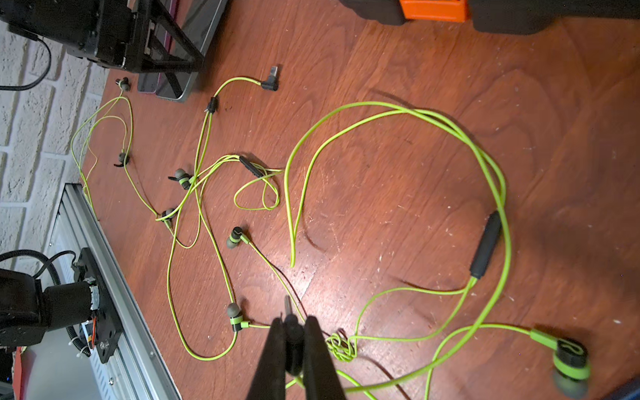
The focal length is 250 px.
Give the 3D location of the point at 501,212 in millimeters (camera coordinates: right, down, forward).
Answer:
(94, 6, 144)

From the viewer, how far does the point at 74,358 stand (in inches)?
16.56

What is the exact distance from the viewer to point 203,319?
27.3 cm

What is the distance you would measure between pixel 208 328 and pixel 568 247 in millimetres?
295

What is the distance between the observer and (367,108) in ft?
0.637

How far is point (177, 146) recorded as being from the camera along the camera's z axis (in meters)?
0.317

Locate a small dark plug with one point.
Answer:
(289, 305)

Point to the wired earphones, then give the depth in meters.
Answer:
[486, 246], 0.153 meters

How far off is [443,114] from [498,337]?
0.124 meters

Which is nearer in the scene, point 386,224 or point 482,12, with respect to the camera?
point 482,12

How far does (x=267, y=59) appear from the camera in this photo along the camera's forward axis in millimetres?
247

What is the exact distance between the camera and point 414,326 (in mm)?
173

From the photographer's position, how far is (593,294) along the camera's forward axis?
0.448 ft

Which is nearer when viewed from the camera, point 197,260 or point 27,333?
point 197,260

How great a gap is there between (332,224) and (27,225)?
0.737m

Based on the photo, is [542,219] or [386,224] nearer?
[542,219]

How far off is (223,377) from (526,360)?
246 mm

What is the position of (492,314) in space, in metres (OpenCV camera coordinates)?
(0.095, 0.059, 0.155)

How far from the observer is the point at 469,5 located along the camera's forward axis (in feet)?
0.439
